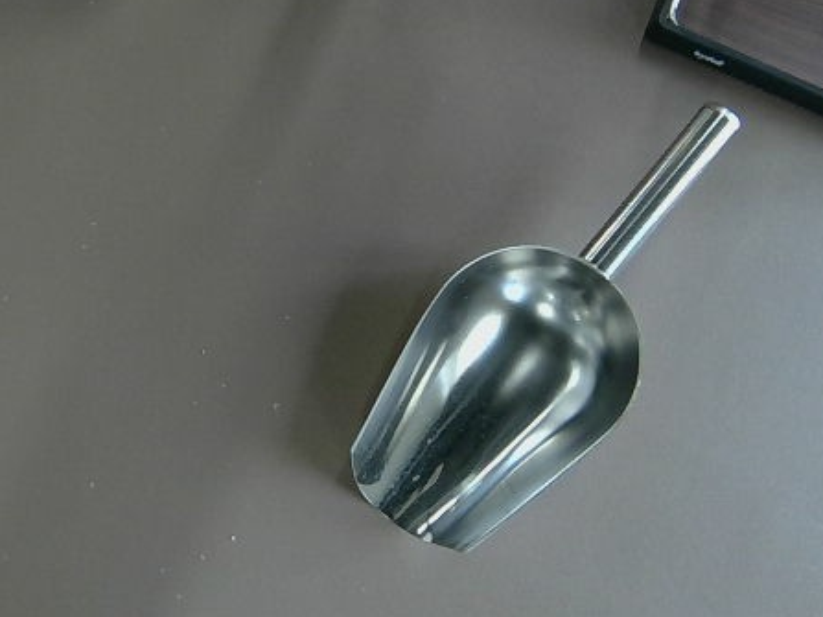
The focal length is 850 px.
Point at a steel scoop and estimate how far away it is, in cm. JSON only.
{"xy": [507, 395], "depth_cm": 39.3}
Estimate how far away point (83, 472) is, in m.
0.401
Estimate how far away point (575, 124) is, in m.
0.438
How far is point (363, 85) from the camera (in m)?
0.437
